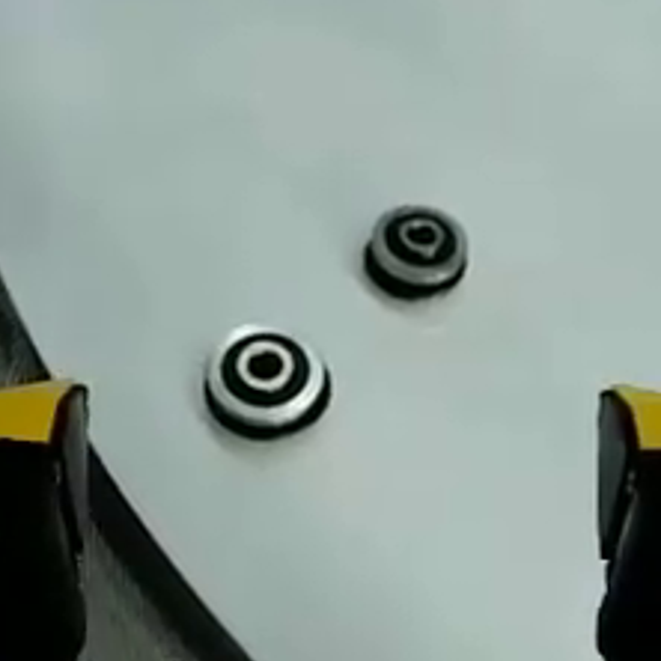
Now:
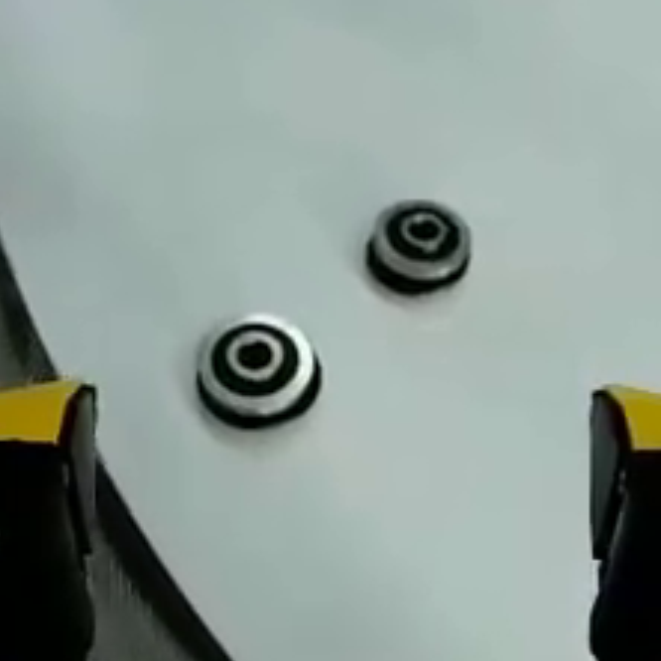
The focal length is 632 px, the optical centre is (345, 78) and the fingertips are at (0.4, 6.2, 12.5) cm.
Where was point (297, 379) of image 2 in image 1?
[307, 389]
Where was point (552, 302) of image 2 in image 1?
[545, 305]
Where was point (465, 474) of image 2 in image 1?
[474, 477]
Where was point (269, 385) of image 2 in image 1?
[280, 395]
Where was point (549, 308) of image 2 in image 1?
[543, 310]
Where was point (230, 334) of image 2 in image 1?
[239, 345]
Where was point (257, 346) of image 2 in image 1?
[266, 357]
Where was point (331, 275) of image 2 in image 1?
[330, 281]
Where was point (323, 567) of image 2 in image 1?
[342, 575]
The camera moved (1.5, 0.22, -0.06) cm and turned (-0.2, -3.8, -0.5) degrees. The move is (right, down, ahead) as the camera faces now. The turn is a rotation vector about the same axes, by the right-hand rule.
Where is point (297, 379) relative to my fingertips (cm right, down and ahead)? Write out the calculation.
In image 1: (307, 389)
Lens distortion: large, but it mostly cancels out here
Without the rotation = (307, 389) rotated by (0.2, 3.8, 0.5) degrees = (346, 386)
Parallax in x = 346 − 297 = 49 px
Pixels from centre = 346 − 345 = 1 px
Depth = (focal length × move right − pixels from centre × move ahead) / parallax = (632 × 1.5 − 1 × (-0.06)) / 49 = (948 − (-0.06)) / 49 = 948.06 / 49 = 19.3 cm
Right of the camera ≈ -1.6 cm
Down from the camera ≈ 10.0 cm
Offset = (right, down, depth) − fingertips = (-1.6, 10.0, 19.3) − (0.4, 6.2, 12.5) = (-2.0, 3.8, 6.8) cm
Between the fingers? no
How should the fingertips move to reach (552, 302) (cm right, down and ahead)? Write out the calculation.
In image 1: (545, 305)
Lens distortion: large, but it mostly cancels out here
Without the rotation = (545, 305) rotated by (0.2, 3.8, 0.5) degrees = (590, 310)
Parallax in x = 590 − 552 = 38 px
Pixels from centre = 590 − 345 = 245 px
Depth = (focal length × move right − pixels from centre × move ahead) / parallax = (632 × 1.5 − 245 × (-0.06)) / 38 = (948 − (-14.7)) / 38 = 962.7 / 38 = 25.3 cm
Right of the camera ≈ 9.0 cm
Down from the camera ≈ 9.8 cm
Offset = (right, down, depth) − fingertips = (9.0, 9.8, 25.3) − (0.4, 6.2, 12.5) = (8.6, 3.6, 12.8) cm
Between the fingers? no
